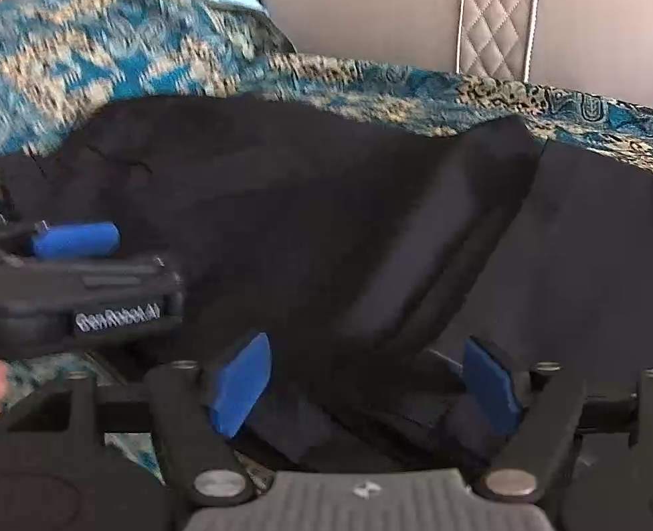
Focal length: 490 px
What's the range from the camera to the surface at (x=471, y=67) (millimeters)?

About 521 mm.

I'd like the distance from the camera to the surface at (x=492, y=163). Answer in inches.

I'd say 10.9 in.

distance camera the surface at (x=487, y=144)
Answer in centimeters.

The depth is 28.8 cm.

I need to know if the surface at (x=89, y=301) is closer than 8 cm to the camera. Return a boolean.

False

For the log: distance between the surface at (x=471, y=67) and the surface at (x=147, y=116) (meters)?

About 0.363 m.

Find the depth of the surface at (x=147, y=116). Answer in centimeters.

36.0 cm from the camera.

